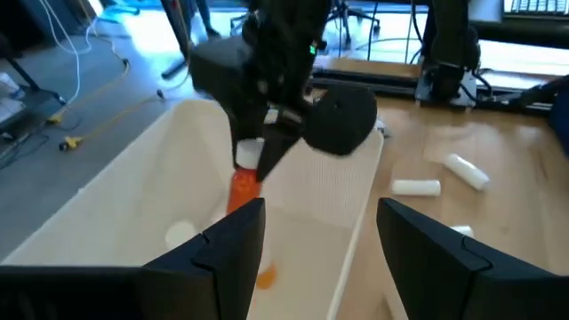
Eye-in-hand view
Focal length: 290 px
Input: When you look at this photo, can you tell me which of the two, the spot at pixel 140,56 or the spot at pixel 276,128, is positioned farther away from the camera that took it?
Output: The spot at pixel 140,56
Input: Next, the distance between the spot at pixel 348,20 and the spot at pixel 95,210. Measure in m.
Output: ~3.07 m
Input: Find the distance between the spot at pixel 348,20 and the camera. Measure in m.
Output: ~2.87 m
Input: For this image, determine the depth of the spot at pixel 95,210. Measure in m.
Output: ~0.32 m
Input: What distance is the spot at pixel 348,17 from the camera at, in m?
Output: ~2.90 m
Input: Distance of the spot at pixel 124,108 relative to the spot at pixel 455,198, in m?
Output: ~2.63 m
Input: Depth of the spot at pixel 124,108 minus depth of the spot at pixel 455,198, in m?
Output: ~1.94 m
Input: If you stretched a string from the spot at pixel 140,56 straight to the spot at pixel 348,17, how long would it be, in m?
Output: ~2.30 m
